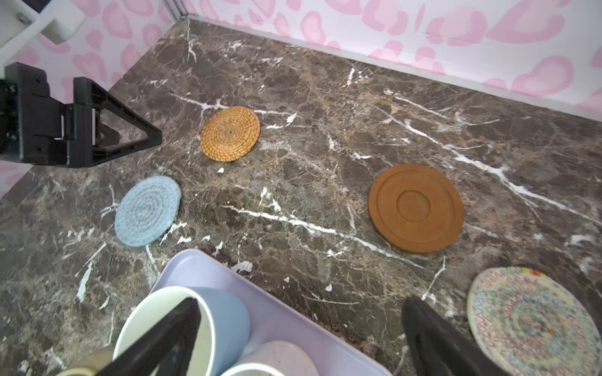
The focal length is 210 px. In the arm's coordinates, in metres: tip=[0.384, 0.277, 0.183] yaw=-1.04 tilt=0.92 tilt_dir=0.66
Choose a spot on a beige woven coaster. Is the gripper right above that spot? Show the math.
Beige woven coaster: at (530, 320)
Where the gripper would land: (321, 298)
Error right in the picture ~ 0.208 m
Error up in the picture ~ -0.019 m
Picture right, in the arm's axes = (cos(yaw), sin(yaw)) = (cos(-1.04), sin(-1.04)) = (0.506, -0.862)
Picture up, in the arm's axes = (-sin(yaw), cos(yaw)) = (0.862, 0.506)
Move = error right * picture right + error up * picture up = 0.208 * (0.506, -0.862) + (-0.019) * (0.862, 0.506) = (0.089, -0.189) m
Target = tip + move = (0.384, 0.277) + (0.089, -0.189) = (0.473, 0.088) m
Distance to move = sqrt(0.089**2 + (-0.189)**2) = 0.209 m
Lined up (within 0.02 m)? 0.209 >= 0.02, so no
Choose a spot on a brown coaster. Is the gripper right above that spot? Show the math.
Brown coaster: at (416, 208)
Where the gripper would land: (321, 298)
Error right in the picture ~ 0.124 m
Error up in the picture ~ 0.094 m
Picture right, in the arm's axes = (cos(yaw), sin(yaw)) = (cos(-1.04), sin(-1.04)) = (0.506, -0.862)
Picture up, in the arm's axes = (-sin(yaw), cos(yaw)) = (0.862, 0.506)
Move = error right * picture right + error up * picture up = 0.124 * (0.506, -0.862) + 0.094 * (0.862, 0.506) = (0.144, -0.059) m
Target = tip + move = (0.384, 0.277) + (0.144, -0.059) = (0.528, 0.218) m
Distance to move = sqrt(0.144**2 + (-0.059)**2) = 0.156 m
Lined up (within 0.02 m)? 0.156 >= 0.02, so no
